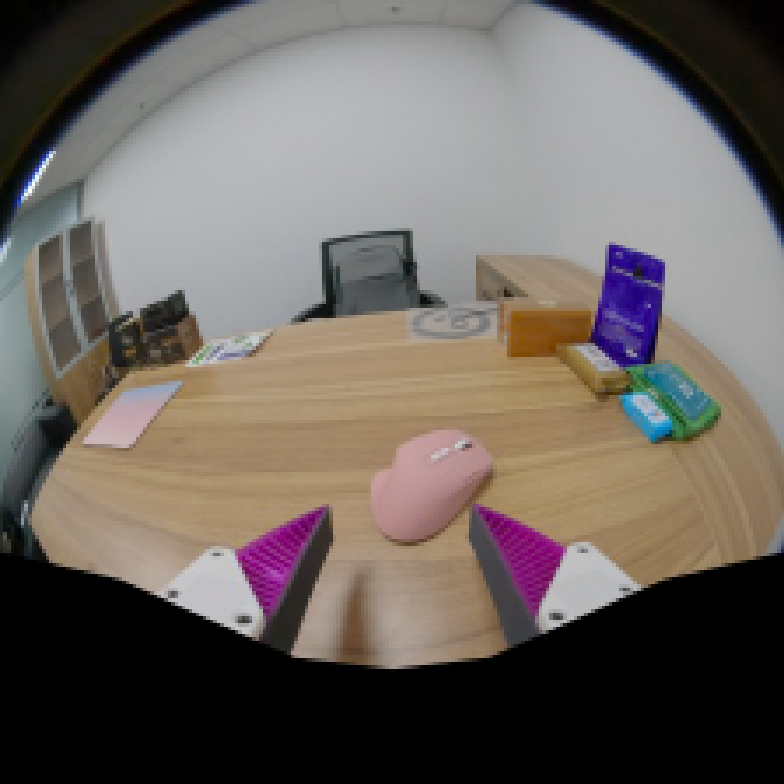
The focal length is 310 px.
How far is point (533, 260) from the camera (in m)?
1.179
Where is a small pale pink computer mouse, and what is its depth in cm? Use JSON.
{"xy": [432, 481], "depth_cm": 23.1}
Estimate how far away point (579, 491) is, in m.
0.232
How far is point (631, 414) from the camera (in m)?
0.290
